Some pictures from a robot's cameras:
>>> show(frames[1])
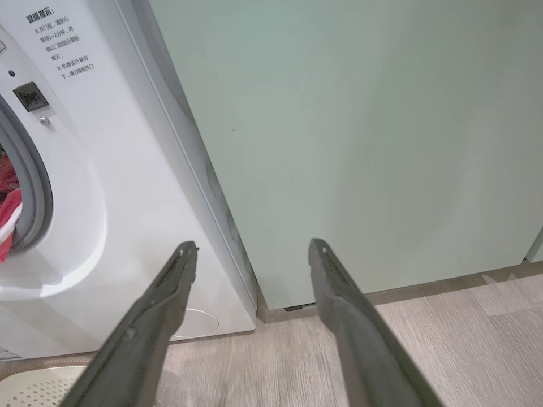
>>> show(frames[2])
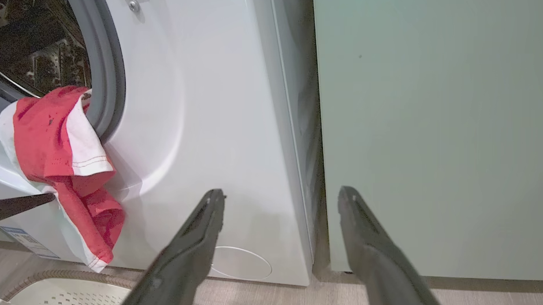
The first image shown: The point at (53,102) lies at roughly twenty-three centimetres from the camera.
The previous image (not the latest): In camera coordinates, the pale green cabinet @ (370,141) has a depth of twenty-eight centimetres.
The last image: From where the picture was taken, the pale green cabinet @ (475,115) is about twenty-two centimetres away.
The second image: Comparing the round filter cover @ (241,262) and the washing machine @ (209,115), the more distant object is the round filter cover.
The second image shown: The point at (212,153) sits twenty-nine centimetres from the camera.
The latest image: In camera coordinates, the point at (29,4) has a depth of fifty-one centimetres.
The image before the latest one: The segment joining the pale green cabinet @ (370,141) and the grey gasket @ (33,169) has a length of thirty-six centimetres.
